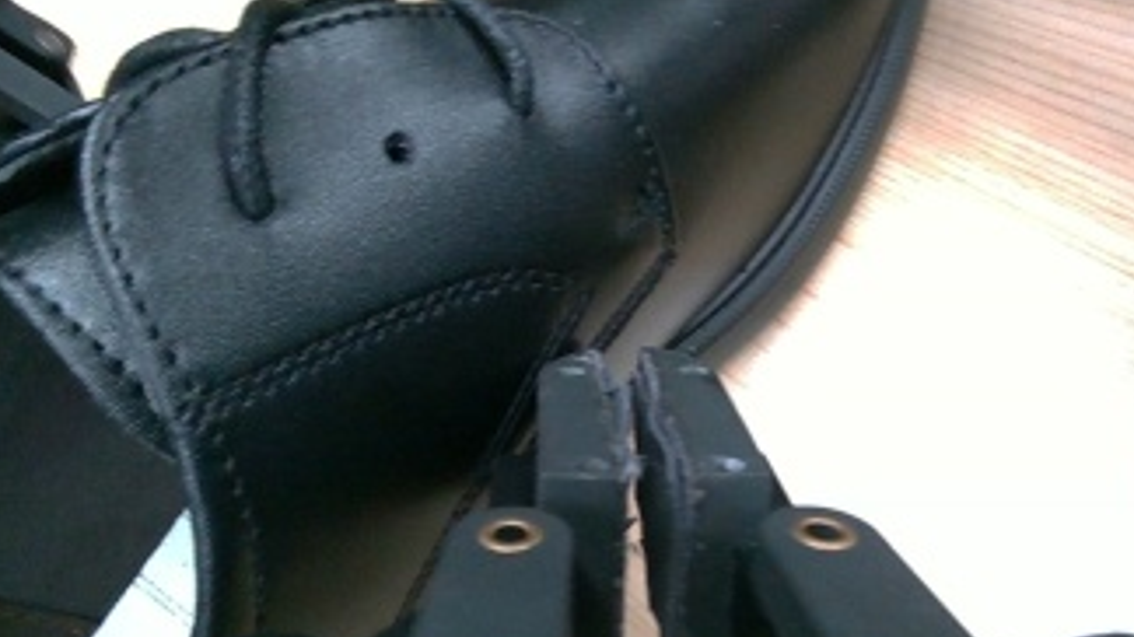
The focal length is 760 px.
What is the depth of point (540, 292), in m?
0.095
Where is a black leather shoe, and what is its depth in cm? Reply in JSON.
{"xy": [383, 197], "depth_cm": 8.4}
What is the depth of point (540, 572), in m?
0.066
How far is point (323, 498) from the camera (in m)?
0.084
